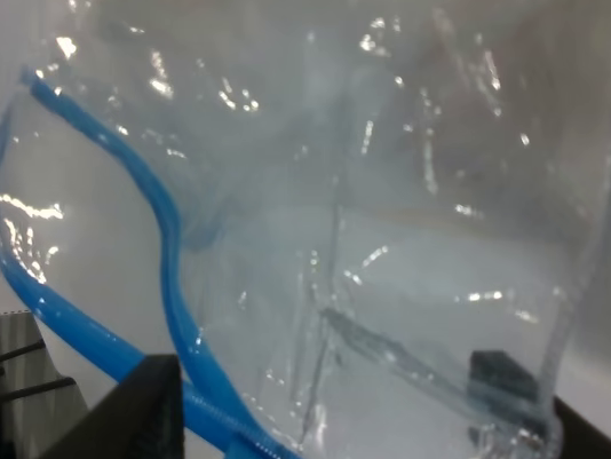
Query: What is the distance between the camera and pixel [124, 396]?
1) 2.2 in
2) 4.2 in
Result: 2) 4.2 in
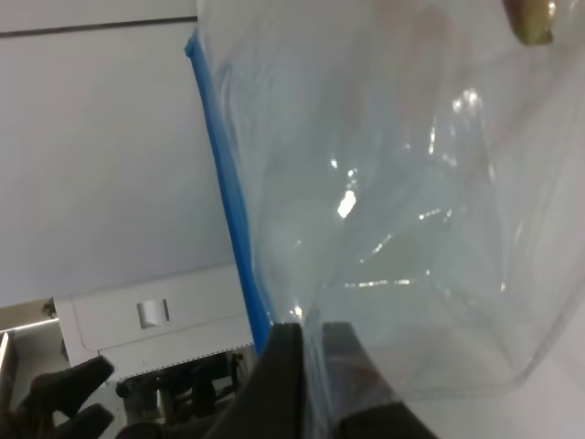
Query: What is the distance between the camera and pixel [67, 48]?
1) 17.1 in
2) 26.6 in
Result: 2) 26.6 in
